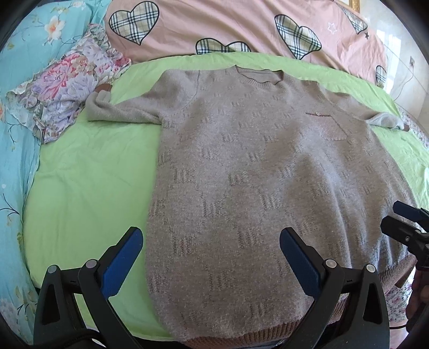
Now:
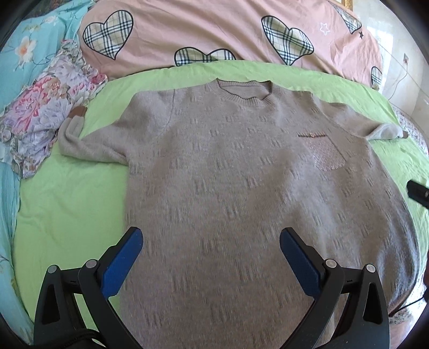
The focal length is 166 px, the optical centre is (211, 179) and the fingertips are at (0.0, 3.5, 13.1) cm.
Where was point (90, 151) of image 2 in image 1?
[123, 112]
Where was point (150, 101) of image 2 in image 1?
[179, 77]
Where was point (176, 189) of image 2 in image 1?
[206, 136]
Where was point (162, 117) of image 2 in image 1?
[190, 90]
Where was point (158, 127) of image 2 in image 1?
[187, 97]
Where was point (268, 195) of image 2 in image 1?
[283, 146]
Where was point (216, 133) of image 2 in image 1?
[237, 104]
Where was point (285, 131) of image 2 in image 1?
[295, 108]
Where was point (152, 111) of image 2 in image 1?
[182, 84]
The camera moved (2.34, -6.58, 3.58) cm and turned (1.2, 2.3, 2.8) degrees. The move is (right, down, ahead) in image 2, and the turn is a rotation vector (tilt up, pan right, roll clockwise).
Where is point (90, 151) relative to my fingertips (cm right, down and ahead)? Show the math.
Same point in image 1: (123, 112)
Lens distortion: too large to triangulate
Depth by eye ≈ 23.1 cm
Right of the camera ≈ -21.2 cm
Down from the camera ≈ -5.0 cm
Offset = (right, down, depth) - fingertips = (-21.2, -5.0, 23.1) - (0.0, 3.5, 13.1) = (-21.2, -8.5, 10.0) cm
Between the fingers? no
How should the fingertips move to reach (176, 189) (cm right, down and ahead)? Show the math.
Same point in image 1: (206, 136)
Lens distortion: small
With the camera's turn undone = (206, 136) rotated by (-1.2, -2.3, -2.8) degrees = (197, 140)
Disparity in y = 140 - 189 = -49 px
Pixels from centre = 140 - 179 = -39 px
Depth = (focal length * move down - pixels from centre * move ahead) / disparity = (166 * (-6.58) - (-39) * 3.58) / (-49) = (-1092.28 - (-139.62)) / (-49) = -952.66 / (-49) = 19.4 cm
Right of the camera = (x - centre x) * depth / focal length = (176 - 211) * 19.4 / 166 = -4.1 cm
Down from the camera = (y - centre y) * depth / focal length = (189 - 179) * 19.4 / 166 = 1.2 cm
Offset = (right, down, depth) - fingertips = (-4.1, 1.2, 19.4) - (0.0, 3.5, 13.1) = (-4.1, -2.3, 6.3) cm
Between the fingers? no
